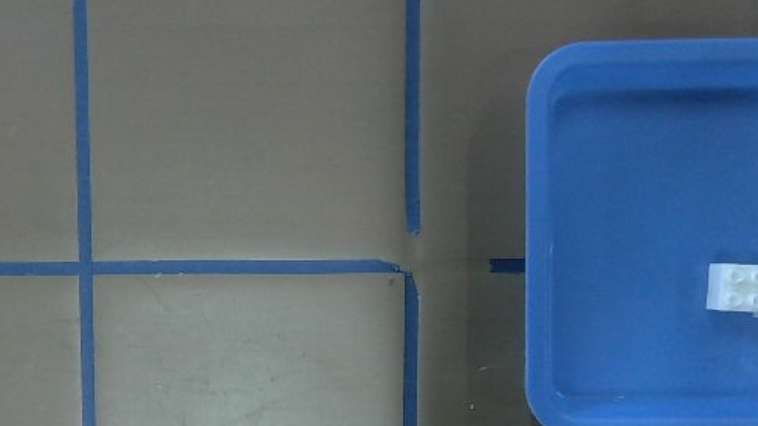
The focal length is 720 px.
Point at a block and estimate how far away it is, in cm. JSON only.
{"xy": [737, 287], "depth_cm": 49.0}
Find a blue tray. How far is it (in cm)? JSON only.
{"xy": [675, 151], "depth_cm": 50.6}
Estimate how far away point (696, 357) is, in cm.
51.5
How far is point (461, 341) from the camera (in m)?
0.53
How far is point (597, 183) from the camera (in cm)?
51.0
